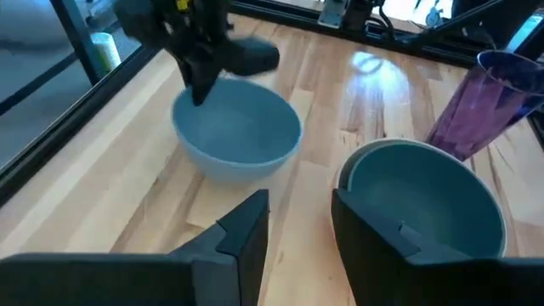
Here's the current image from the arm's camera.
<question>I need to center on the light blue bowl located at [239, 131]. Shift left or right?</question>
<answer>left</answer>
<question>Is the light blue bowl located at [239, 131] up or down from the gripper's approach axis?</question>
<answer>down</answer>
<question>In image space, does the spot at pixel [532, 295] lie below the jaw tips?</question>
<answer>yes</answer>
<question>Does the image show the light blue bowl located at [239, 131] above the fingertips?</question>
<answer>yes</answer>
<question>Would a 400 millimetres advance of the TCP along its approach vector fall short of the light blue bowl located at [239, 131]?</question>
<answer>no</answer>
